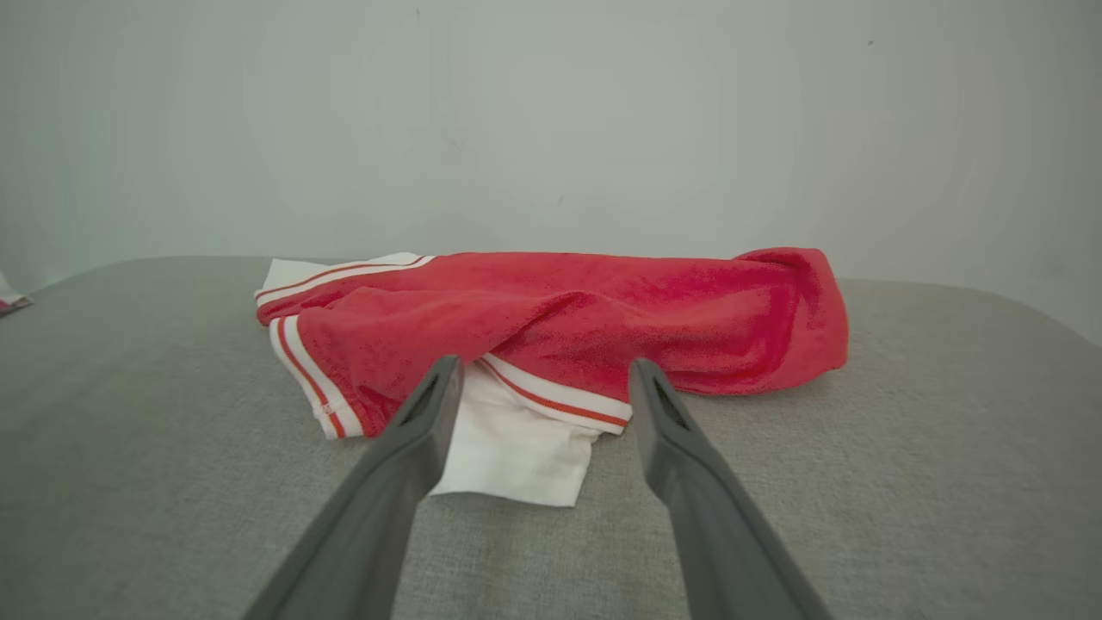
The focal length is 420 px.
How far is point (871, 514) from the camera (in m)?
0.171
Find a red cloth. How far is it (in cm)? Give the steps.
Pixel: (736, 321)
Edge pixels: (310, 356), (841, 297)
Size in pixels = sqrt((841 - 310)**2 + (356 - 297)**2) = 534 px
True size ~ 27.3 cm
Distance from the camera = focal length * true size / size in pixels = 420 * 27.3 / 534 = 21.5 cm
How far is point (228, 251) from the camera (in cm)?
79.4
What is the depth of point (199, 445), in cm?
21.0
